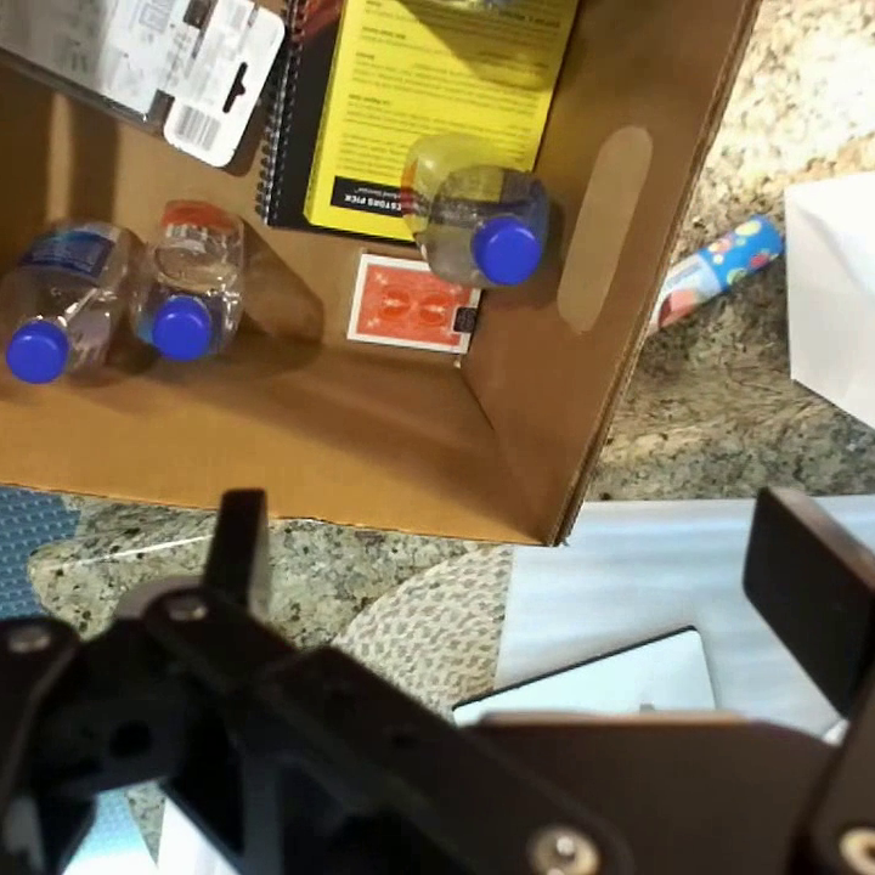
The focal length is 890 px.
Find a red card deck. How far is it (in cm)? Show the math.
Pixel: (410, 305)
Edges: (353, 295), (474, 315)
Apparent size = sqrt((474 - 353)**2 + (315 - 295)**2) = 123 px
Real size ~ 9.1 cm
Distance = focal length * real size / apparent size = 890 * 9.1 / 123 = 65.8 cm
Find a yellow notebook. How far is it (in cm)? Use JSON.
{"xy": [416, 111], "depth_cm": 56.5}
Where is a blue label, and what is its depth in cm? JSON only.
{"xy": [73, 250], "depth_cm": 53.4}
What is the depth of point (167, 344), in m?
0.475
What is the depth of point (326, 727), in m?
0.087
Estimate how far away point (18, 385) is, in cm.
51.1
